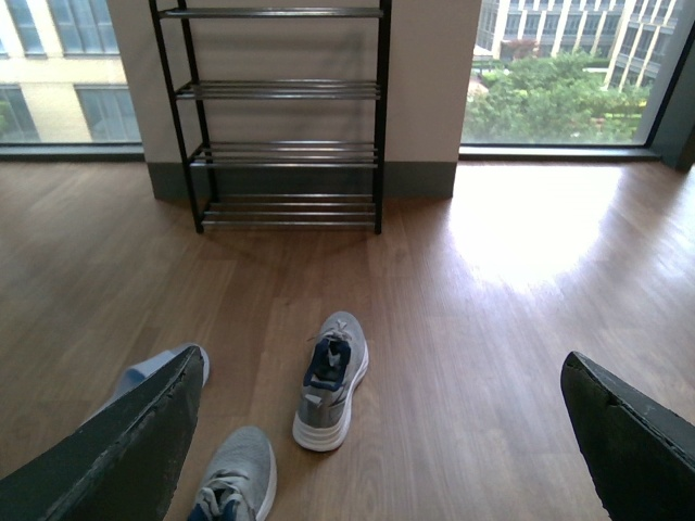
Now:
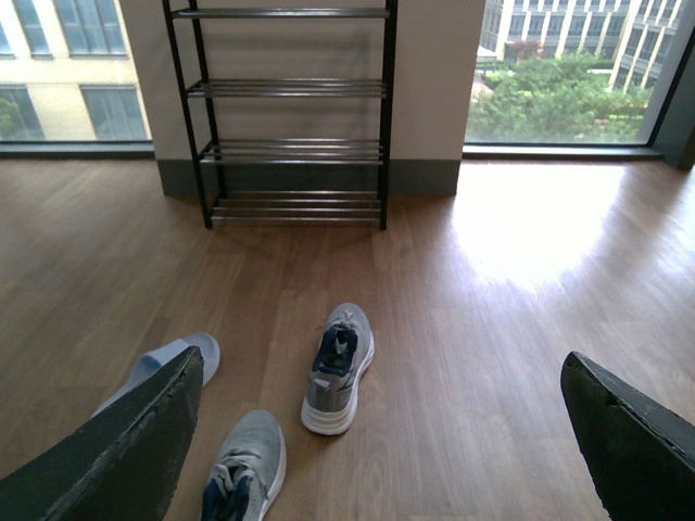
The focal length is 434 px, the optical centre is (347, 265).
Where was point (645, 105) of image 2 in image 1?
[641, 104]
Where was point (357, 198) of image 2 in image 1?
[352, 201]
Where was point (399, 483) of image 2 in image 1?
[393, 502]
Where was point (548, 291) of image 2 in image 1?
[547, 297]
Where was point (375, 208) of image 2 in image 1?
[369, 212]
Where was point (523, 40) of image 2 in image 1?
[519, 39]
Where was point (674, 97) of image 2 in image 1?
[672, 97]
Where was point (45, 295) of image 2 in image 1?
[29, 304]
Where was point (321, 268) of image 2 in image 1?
[315, 274]
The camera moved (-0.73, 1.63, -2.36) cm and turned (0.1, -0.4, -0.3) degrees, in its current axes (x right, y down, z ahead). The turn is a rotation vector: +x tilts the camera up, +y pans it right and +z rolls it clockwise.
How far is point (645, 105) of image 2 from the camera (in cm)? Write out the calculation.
Match in image 1: (641, 104)
Lens distortion: small
Corrected for the turn = (641, 104) rotated by (-0.1, 0.4, 0.3) degrees = (646, 106)
Disparity in x = 646 - 645 = 1 px, too small to triangulate
Estimated depth: about 165.1 cm
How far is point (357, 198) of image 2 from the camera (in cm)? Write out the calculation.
Match in image 1: (352, 201)
Lens distortion: small
Corrected for the turn = (352, 201) rotated by (-0.1, 0.4, 0.3) degrees = (355, 202)
Disparity in y = 202 - 198 = 4 px, too small to triangulate
Estimated depth: about 135.5 cm
